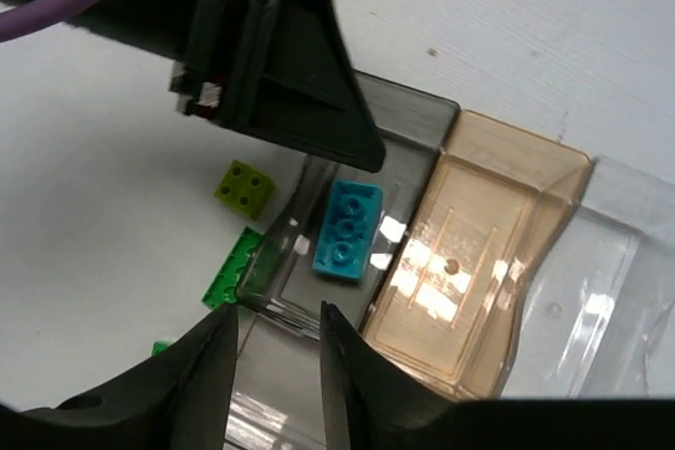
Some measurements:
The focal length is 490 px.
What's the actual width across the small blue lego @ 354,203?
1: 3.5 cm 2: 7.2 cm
1
